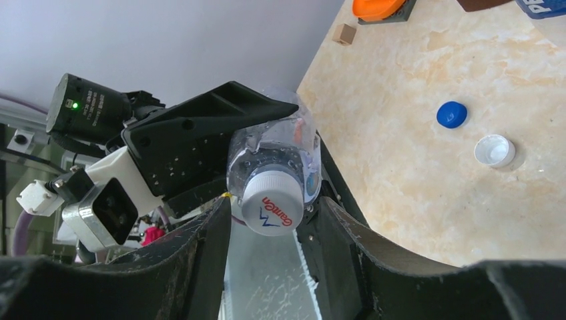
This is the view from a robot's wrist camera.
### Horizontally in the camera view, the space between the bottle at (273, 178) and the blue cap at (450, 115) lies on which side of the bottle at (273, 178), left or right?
Right.

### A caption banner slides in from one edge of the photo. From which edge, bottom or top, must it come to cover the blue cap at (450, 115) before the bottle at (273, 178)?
Top.

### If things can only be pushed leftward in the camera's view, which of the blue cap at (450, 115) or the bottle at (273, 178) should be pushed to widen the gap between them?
The bottle.

